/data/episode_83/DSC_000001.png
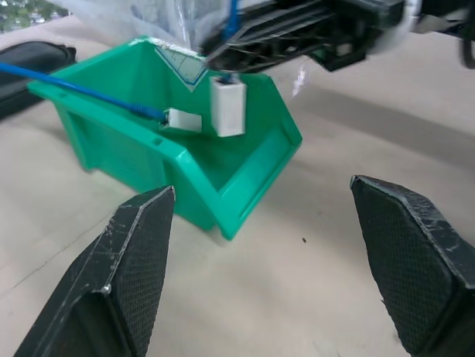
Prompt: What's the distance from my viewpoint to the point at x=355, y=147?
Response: I'd estimate 0.287 m.

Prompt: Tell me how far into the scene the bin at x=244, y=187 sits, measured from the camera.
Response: About 0.220 m.

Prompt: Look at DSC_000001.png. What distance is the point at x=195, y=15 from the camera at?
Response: 0.305 m.

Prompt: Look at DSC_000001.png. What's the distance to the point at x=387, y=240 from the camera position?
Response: Its depth is about 0.079 m.

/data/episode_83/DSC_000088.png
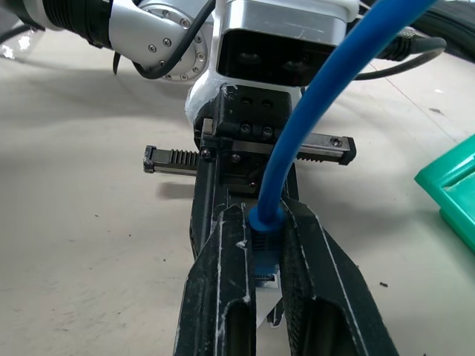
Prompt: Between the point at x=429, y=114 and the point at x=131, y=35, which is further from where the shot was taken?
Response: The point at x=429, y=114 is farther.

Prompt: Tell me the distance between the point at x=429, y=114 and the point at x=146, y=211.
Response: I get 0.253 m.

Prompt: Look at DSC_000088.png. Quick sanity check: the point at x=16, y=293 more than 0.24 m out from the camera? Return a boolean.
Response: False

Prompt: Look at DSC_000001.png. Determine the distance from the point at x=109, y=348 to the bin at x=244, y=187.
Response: 0.164 m or so.

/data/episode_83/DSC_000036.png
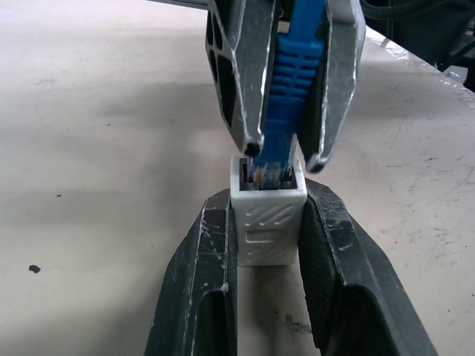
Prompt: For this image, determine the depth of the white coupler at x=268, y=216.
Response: Estimated at 0.081 m.

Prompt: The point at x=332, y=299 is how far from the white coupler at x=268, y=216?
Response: About 0.028 m.

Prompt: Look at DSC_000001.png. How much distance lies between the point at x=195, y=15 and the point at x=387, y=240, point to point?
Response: About 0.300 m apart.

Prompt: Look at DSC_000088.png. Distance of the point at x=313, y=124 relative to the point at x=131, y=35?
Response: Close to 0.173 m.

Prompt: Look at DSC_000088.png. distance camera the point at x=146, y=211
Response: The point at x=146, y=211 sits about 0.146 m away.

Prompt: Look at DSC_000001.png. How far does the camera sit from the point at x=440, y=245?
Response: I'd say 0.063 m.

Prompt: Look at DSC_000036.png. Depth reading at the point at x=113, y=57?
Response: Estimated at 0.209 m.

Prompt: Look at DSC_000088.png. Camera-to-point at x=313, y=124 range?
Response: 0.062 m from the camera.

